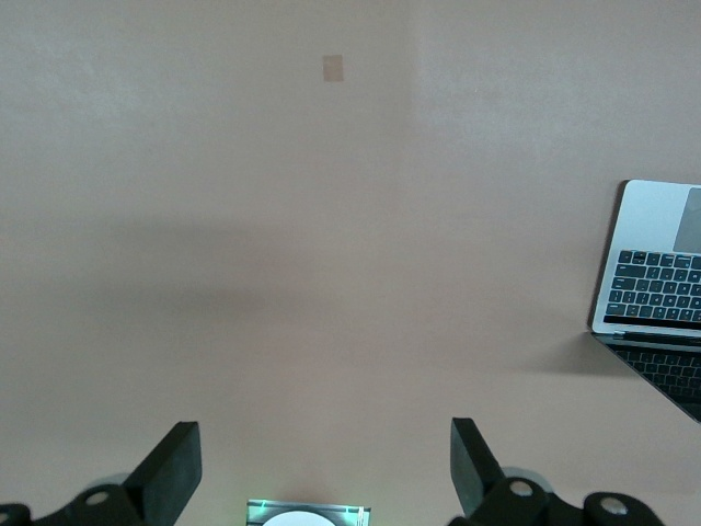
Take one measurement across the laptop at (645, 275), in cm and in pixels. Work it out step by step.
Real size ≈ 24.6 cm
Edge pixels: (645, 181), (645, 378)
Size in pixels = 378 − 181 = 197 px
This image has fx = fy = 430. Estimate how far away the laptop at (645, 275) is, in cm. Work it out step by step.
Distance from the camera = focal length × real size / size in pixels = 430 × 24.6 / 197 = 53.7 cm
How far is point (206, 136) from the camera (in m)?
0.527
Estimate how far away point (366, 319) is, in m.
0.588
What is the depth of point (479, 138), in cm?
52.6
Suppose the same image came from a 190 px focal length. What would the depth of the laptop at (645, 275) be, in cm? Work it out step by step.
Distance from the camera = focal length × real size / size in pixels = 190 × 24.6 / 197 = 23.7 cm
